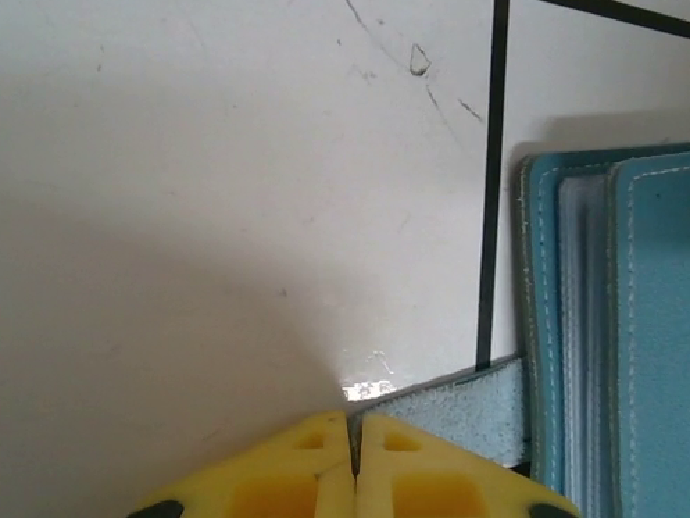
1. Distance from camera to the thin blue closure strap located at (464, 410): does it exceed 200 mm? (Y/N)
N
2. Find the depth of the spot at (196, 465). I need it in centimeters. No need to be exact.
9 cm
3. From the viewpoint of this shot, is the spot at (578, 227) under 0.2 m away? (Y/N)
Y
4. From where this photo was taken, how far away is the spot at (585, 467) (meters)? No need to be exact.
0.11 m
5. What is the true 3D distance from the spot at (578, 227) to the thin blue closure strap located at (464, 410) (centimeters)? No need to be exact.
4 cm
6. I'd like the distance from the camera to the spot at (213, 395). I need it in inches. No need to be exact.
3 in
